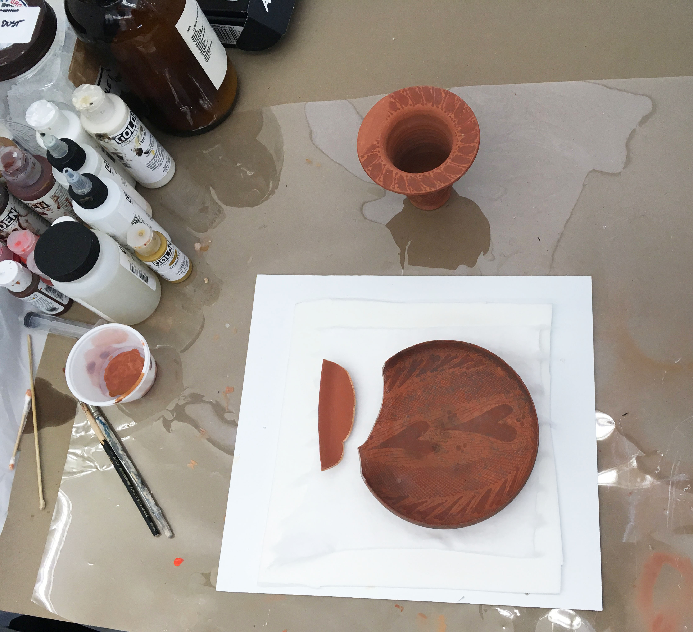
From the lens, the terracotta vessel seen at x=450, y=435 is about 55.8 cm away.
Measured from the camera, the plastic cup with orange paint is 61.4 cm away.
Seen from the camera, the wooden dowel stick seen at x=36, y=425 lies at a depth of 62.9 cm.
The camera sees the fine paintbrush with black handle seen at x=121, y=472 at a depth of 60.0 cm.
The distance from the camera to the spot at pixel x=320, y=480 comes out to 57.8 cm.
